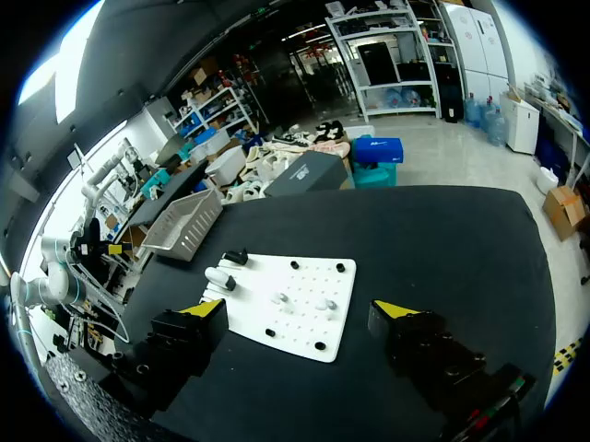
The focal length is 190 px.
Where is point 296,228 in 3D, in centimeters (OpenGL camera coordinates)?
(-0.5, 0.5, -40.3)

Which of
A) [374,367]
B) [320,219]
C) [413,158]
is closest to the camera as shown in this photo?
[374,367]

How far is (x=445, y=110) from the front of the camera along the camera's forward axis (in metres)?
1.722

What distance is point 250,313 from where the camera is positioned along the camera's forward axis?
301mm

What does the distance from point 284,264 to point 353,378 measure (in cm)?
22.2

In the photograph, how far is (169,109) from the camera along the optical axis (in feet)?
11.456

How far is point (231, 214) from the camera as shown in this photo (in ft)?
1.849

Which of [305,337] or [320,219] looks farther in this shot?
[320,219]

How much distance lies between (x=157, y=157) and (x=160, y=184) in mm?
2359

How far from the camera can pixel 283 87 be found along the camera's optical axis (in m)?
3.248

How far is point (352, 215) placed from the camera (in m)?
0.367

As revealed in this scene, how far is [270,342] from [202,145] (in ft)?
9.228

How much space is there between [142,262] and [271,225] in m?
3.504

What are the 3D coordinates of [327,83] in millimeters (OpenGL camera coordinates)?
(558, 2886, -2954)

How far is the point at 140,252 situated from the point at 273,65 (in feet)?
14.780

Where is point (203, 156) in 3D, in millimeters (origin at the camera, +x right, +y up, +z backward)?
(-1415, 1115, -2476)

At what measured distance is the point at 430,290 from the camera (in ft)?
0.705

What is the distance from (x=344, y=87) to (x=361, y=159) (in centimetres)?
289.5

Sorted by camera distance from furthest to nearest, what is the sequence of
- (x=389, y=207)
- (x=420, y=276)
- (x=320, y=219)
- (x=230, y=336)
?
(x=320, y=219) > (x=389, y=207) > (x=230, y=336) > (x=420, y=276)

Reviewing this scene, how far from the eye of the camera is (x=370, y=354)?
19.7 centimetres

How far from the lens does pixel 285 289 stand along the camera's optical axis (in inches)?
12.10

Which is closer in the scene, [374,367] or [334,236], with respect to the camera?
[374,367]

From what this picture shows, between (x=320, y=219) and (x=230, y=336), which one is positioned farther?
(x=320, y=219)
